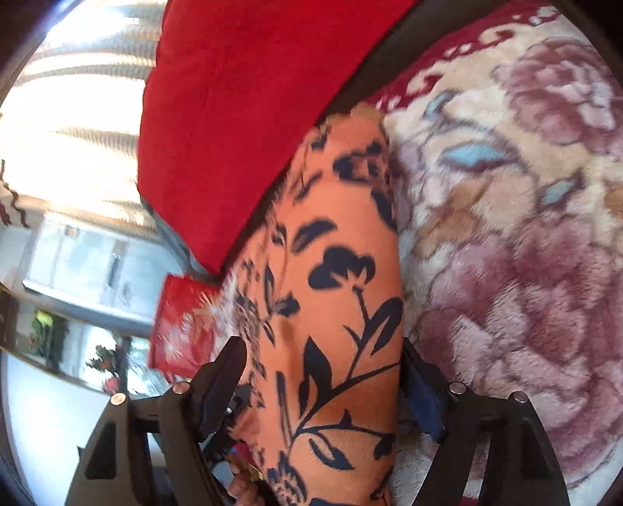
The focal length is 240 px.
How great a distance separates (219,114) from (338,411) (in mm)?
519

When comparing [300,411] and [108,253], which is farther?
[108,253]

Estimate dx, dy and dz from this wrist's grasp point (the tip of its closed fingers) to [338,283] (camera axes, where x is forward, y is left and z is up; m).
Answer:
(-0.030, -0.008, 0.032)

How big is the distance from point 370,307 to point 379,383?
3.1 cm

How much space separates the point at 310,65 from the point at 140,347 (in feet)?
5.55

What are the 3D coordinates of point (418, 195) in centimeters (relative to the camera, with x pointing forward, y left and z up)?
(15.0, -7.2, 5.3)

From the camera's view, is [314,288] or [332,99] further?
[332,99]

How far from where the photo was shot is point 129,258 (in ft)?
3.55

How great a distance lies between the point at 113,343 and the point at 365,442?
176.7cm

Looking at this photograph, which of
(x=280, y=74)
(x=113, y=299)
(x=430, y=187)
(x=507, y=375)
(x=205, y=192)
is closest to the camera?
(x=507, y=375)

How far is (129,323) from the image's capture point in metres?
1.00

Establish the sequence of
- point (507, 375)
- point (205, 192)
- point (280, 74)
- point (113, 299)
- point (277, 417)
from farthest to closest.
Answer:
point (113, 299) → point (205, 192) → point (280, 74) → point (277, 417) → point (507, 375)

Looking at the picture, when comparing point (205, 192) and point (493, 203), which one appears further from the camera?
point (205, 192)

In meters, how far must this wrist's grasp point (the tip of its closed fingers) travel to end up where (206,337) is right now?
0.60

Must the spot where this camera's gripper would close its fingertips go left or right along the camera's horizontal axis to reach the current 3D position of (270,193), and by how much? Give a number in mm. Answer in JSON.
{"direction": "left", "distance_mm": 92}

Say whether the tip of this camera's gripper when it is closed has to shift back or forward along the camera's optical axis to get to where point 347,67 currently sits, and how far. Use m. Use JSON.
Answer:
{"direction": "forward", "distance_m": 0.107}

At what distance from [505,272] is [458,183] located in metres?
0.07

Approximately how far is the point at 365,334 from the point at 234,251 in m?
0.61

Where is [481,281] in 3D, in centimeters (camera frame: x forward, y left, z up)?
(10.0, -8.3, -0.5)

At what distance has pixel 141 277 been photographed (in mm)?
1094

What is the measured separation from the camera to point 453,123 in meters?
0.13

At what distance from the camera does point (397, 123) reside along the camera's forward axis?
187 millimetres

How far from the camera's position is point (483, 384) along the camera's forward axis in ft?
0.27

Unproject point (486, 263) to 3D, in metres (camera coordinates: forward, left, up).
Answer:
(0.099, -0.087, 0.004)

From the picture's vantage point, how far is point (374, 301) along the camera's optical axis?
0.09m

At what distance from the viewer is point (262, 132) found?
1.224 feet

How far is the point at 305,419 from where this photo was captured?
8.4cm
